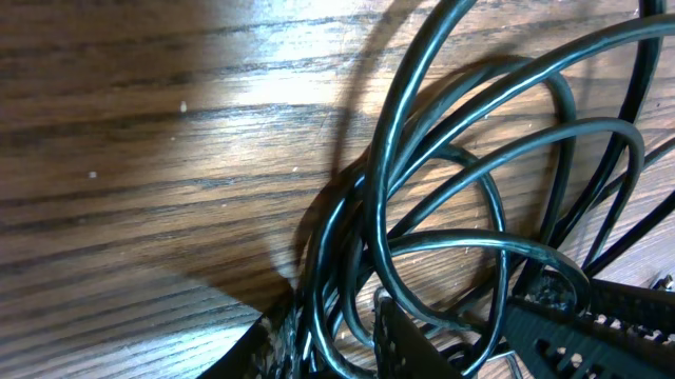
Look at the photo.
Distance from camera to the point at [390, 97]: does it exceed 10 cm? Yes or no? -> No.
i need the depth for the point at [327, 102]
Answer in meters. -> It's about 0.074 m away.
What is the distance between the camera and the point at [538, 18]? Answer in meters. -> 0.090 m or so.
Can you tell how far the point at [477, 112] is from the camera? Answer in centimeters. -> The point at [477, 112] sits about 8.5 cm away.
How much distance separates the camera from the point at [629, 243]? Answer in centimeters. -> Approximately 18.6 cm.
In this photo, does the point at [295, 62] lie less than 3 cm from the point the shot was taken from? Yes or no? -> No.
